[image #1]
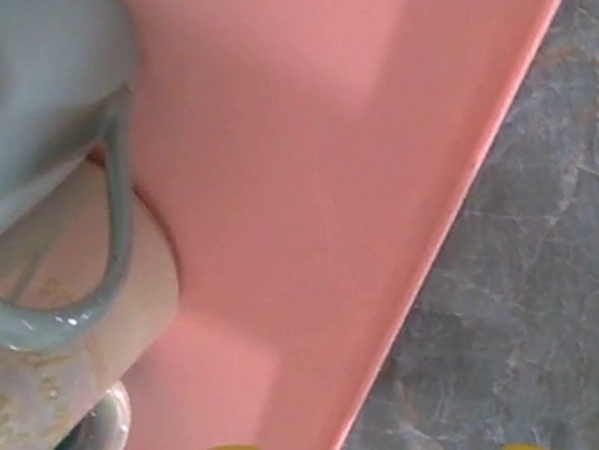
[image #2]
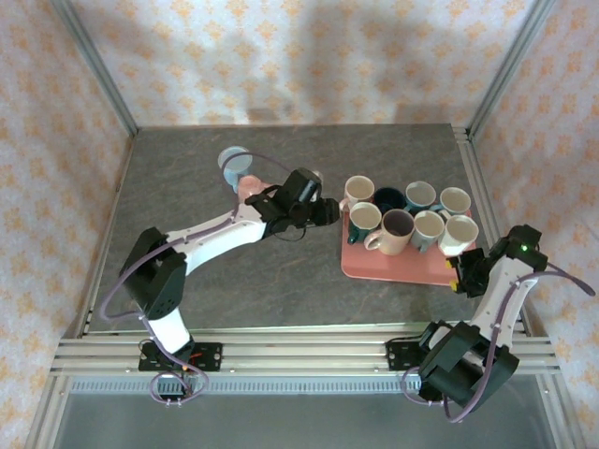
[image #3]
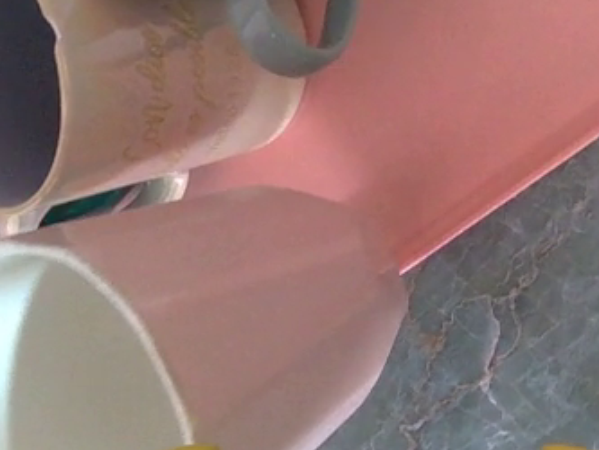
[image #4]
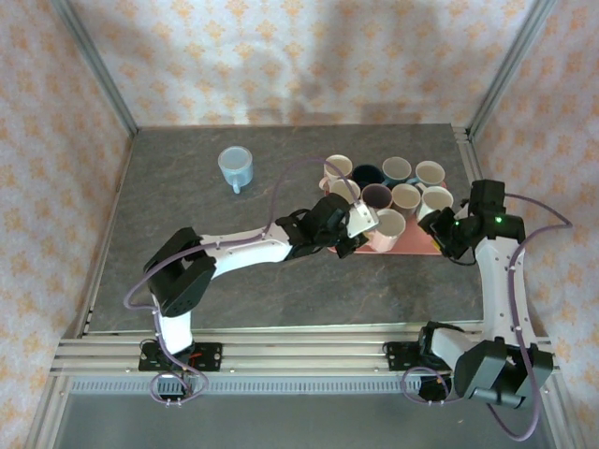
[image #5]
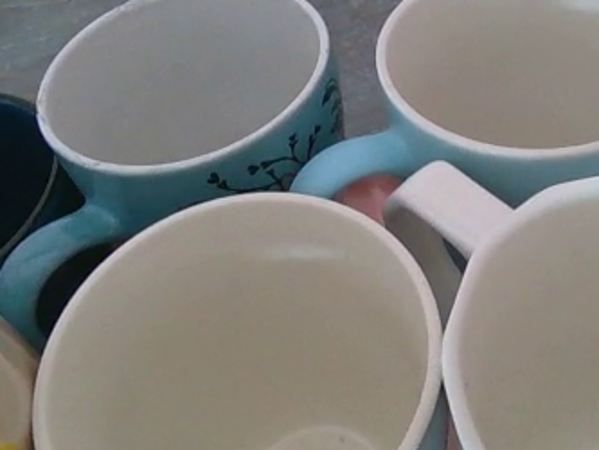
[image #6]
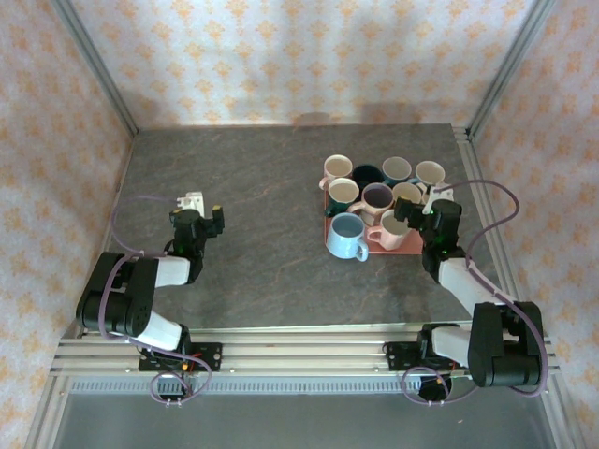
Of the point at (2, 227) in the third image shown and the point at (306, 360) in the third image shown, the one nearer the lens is the point at (306, 360) in the third image shown.
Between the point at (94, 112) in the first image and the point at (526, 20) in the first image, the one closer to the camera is the point at (526, 20) in the first image.
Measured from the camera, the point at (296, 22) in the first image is 18.4 centimeters away.
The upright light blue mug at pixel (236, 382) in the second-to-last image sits 19.6 centimeters from the camera.
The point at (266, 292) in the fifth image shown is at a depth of 17.6 centimeters.
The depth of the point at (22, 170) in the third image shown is 24.2 centimeters.
